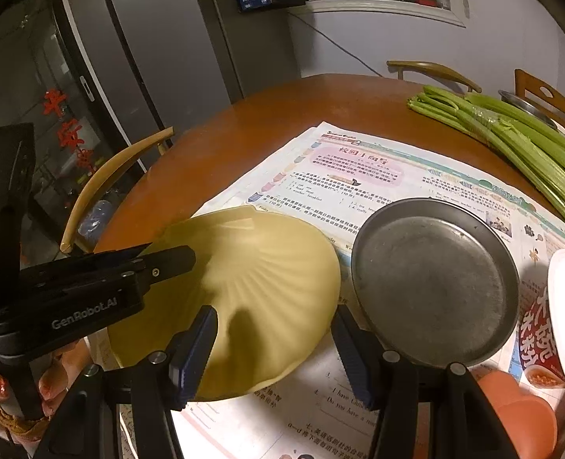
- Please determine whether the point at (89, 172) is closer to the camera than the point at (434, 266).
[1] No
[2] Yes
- 1
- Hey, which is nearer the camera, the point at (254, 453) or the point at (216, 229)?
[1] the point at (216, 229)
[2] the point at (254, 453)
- 2
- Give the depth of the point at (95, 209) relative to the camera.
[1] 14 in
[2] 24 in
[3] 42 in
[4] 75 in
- 3
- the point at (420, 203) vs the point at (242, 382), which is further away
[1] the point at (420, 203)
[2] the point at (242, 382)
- 1
